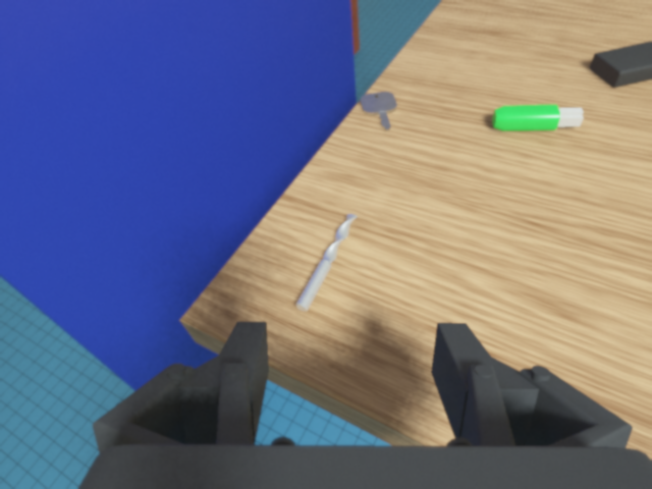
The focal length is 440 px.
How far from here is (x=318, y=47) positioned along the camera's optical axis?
2.486 feet

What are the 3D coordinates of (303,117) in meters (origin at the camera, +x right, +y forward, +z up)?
(-0.041, 0.787, 0.229)

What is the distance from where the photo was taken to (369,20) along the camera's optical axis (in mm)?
1946

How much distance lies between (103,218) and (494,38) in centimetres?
43.5

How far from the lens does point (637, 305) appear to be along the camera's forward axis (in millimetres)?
212

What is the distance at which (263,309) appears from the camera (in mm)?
233

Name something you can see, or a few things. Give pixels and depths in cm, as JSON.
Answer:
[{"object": "plug", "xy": [535, 117], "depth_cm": 29.2}, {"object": "key", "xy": [379, 106], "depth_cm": 33.6}, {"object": "charger", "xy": [623, 64], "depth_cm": 31.7}]

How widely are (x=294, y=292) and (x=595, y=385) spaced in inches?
5.78

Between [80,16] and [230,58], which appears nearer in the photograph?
[80,16]

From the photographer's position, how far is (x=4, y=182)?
0.382 metres

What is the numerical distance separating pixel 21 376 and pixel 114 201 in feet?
2.521

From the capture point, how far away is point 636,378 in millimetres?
190

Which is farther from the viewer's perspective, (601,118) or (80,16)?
(80,16)

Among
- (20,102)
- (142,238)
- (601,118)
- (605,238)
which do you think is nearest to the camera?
(605,238)

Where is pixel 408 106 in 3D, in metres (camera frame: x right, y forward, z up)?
(0.063, 0.337, 0.106)

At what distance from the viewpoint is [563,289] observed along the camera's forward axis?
0.222 m

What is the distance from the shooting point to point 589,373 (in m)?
0.194

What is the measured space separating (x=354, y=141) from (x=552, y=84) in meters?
0.162
